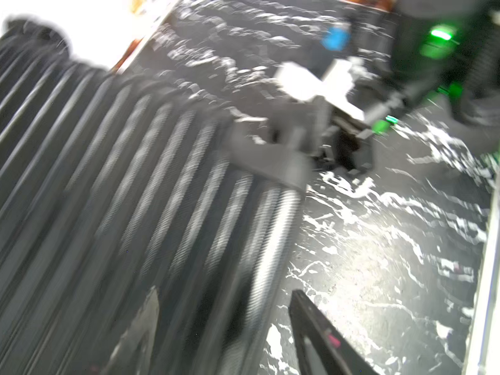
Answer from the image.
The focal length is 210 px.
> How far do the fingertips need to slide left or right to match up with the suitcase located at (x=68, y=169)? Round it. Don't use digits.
Left: five inches
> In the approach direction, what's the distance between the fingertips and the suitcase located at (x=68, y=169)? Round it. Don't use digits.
Four inches
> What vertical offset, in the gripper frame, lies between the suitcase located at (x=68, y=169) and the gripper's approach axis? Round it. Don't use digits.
Up: one inch
